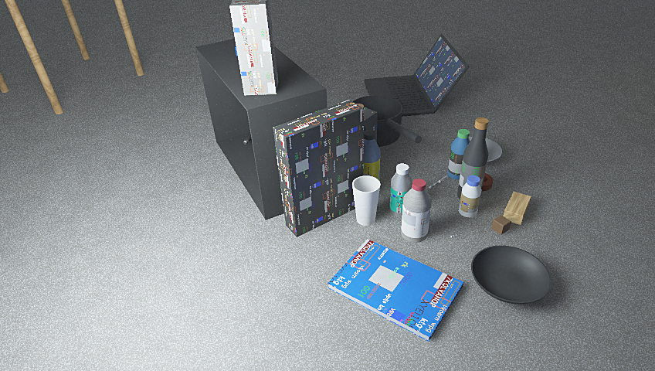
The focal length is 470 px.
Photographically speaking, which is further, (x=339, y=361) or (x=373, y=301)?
(x=373, y=301)

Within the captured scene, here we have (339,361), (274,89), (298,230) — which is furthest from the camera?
(298,230)

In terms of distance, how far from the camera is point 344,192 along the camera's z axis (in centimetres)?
118.2

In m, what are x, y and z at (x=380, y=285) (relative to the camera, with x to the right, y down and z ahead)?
(0.115, 0.217, 1.012)

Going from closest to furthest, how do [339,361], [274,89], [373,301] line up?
[339,361] < [373,301] < [274,89]

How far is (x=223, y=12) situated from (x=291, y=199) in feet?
6.230

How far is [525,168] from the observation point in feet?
4.435

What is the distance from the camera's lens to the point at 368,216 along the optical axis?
3.817 feet

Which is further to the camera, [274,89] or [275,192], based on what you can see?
[275,192]

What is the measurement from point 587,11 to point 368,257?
6.817 ft

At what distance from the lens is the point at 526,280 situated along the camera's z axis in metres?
1.019

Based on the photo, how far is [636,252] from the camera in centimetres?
107.7

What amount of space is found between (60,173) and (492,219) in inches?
49.77

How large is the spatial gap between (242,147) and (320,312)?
69.5cm

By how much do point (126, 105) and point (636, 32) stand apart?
2.245m

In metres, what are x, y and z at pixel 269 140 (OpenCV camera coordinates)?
(-0.136, -0.105, 1.092)

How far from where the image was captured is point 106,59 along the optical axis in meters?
2.152

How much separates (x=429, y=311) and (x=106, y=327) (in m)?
0.670

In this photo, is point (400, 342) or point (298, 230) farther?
point (298, 230)

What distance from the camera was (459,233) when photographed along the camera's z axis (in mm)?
1143

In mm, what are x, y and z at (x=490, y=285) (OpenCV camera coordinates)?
(354, 217, 1013)

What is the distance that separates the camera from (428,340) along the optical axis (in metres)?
0.916

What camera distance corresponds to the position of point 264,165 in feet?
3.686
